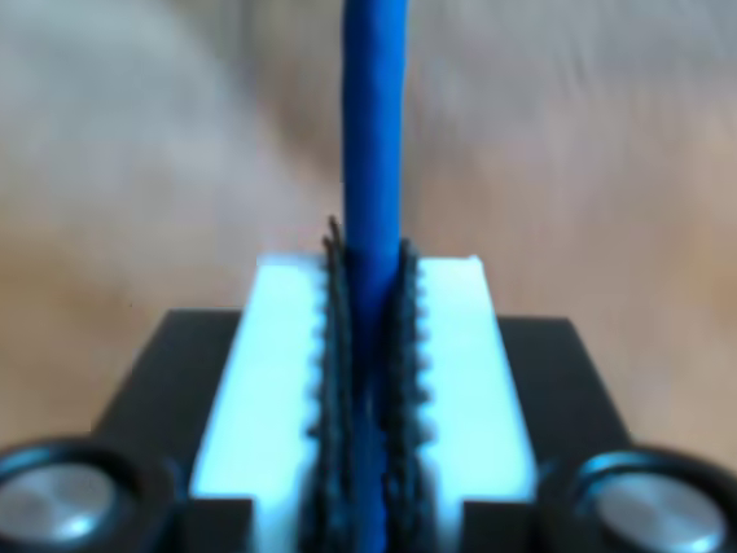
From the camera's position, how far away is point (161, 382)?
85 millimetres

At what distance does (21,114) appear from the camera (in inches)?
7.47

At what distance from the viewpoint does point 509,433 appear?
7.7 cm

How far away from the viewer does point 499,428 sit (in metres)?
0.077

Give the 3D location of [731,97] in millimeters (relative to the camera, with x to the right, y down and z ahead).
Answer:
(94, -47, 205)

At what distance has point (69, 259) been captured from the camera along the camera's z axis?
0.205 m

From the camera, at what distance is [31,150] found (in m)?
0.193

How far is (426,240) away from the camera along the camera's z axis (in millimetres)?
210

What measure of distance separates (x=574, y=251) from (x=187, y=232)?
10.4 centimetres

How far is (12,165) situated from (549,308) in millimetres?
144

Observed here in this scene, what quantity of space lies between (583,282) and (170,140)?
0.117 meters

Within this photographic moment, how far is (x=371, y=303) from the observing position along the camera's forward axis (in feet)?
0.353

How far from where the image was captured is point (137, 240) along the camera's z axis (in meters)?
0.204

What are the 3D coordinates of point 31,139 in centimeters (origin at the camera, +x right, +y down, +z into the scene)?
(-8.0, -3.3, 19.2)

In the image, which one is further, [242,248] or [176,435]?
[242,248]

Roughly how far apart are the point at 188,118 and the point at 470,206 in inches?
2.95

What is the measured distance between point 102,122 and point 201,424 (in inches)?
5.25

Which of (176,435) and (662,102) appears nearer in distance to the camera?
(176,435)

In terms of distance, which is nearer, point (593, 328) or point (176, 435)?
point (176, 435)

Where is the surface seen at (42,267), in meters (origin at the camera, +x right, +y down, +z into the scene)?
(-0.083, -0.002, 0.205)

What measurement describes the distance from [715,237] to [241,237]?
0.429 ft
